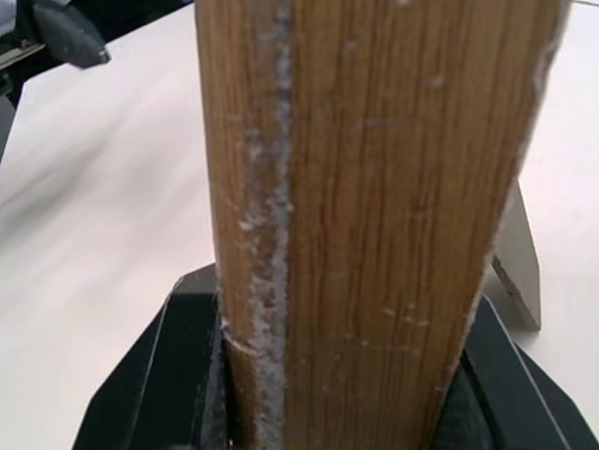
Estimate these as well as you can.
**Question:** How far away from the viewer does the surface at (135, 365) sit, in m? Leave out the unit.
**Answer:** 0.062

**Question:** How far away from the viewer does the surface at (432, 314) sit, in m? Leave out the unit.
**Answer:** 0.059

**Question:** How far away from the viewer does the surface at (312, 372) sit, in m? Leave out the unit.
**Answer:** 0.060

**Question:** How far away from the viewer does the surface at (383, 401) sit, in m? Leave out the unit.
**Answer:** 0.062

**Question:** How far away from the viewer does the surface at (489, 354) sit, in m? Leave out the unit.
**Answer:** 0.066

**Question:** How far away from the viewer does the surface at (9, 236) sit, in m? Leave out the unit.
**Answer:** 0.336

